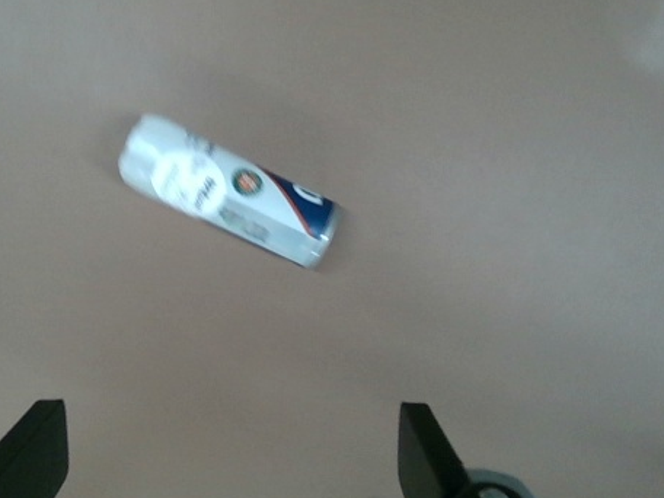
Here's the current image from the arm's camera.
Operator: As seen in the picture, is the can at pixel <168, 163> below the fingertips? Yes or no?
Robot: No.
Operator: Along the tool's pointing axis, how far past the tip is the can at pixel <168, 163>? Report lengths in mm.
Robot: Roughly 377 mm.
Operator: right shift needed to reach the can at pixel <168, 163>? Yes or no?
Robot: No.
